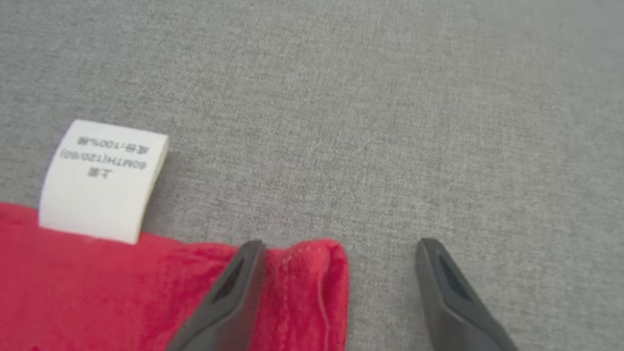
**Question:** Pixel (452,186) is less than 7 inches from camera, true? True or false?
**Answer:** true

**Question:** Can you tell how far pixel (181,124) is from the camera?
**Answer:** Pixel (181,124) sits about 12.1 centimeters away.

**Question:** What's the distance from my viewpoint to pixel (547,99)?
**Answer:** Roughly 12.8 centimeters from the viewpoint.

